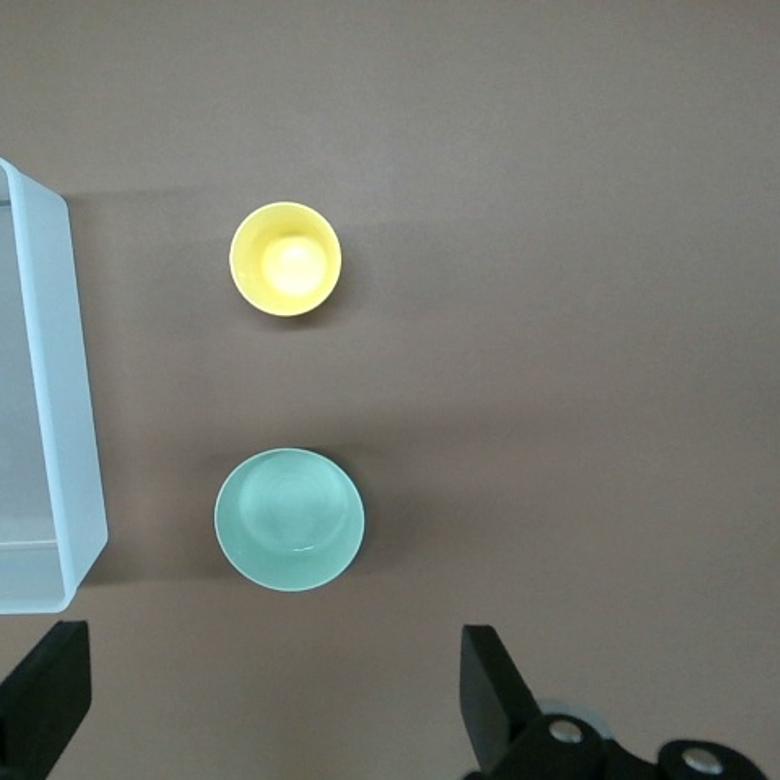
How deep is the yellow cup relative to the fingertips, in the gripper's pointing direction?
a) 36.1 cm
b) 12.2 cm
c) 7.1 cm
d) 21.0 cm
a) 36.1 cm
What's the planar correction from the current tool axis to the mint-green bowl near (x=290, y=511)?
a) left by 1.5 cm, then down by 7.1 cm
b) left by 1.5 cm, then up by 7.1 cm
a) left by 1.5 cm, then down by 7.1 cm
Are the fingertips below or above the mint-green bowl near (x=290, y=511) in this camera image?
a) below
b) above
a) below
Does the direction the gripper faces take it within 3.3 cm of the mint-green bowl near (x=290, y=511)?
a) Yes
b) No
b) No
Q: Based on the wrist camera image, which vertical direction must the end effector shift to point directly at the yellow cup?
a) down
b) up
b) up
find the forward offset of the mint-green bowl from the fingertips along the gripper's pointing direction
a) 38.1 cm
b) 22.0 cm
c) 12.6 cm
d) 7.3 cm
a) 38.1 cm
